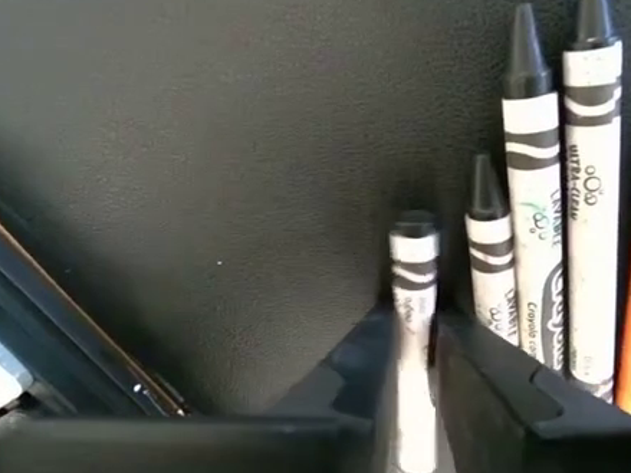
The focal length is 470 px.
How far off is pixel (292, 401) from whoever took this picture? 2.5in
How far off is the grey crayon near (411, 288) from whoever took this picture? 3.5in
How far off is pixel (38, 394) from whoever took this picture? 4.9in
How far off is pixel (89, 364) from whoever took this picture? 5.0in
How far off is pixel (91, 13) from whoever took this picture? 3.6in
